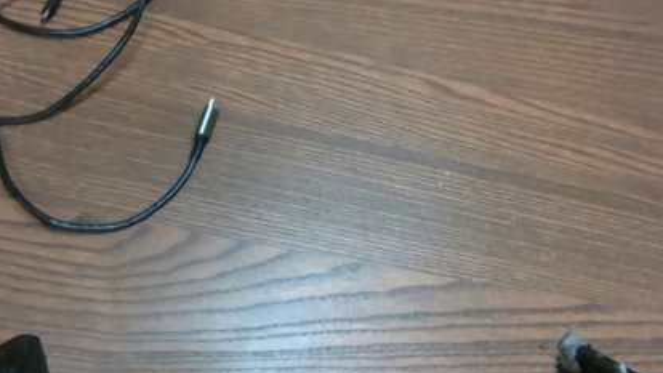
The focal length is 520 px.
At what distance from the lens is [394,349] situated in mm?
341

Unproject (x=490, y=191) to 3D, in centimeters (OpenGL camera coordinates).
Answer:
(12.1, -0.4, -40.1)

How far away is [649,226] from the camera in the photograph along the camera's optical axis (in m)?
0.424

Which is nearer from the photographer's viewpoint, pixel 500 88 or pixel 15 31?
pixel 15 31

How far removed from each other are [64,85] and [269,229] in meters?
0.174

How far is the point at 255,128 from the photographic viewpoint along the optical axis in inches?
14.66

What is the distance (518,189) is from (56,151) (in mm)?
333

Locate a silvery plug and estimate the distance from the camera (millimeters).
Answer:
(205,119), 354 millimeters

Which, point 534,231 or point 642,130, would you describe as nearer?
point 534,231

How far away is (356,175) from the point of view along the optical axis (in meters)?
0.379

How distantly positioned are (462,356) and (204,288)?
6.92 inches

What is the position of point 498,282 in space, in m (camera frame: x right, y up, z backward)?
(0.119, -0.068, -0.376)

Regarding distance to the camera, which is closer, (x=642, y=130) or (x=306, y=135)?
(x=306, y=135)

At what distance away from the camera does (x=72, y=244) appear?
315mm

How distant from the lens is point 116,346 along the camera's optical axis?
0.990 ft

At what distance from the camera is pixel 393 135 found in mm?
398

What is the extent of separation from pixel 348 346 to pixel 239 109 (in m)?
0.181

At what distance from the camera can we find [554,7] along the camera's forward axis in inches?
19.27
